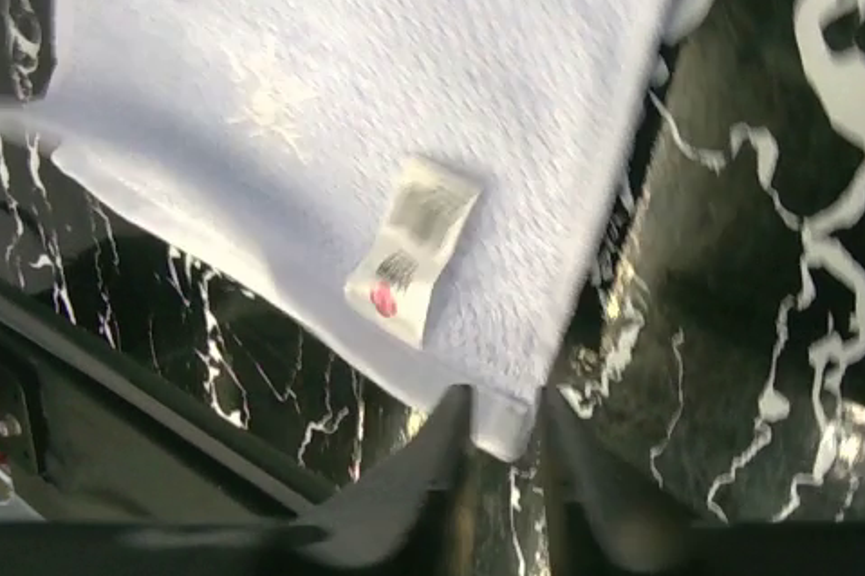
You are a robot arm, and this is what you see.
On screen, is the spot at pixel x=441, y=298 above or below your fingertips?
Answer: Above.
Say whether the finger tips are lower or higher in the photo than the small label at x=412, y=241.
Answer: Lower.
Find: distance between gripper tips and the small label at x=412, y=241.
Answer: 2.9 inches.
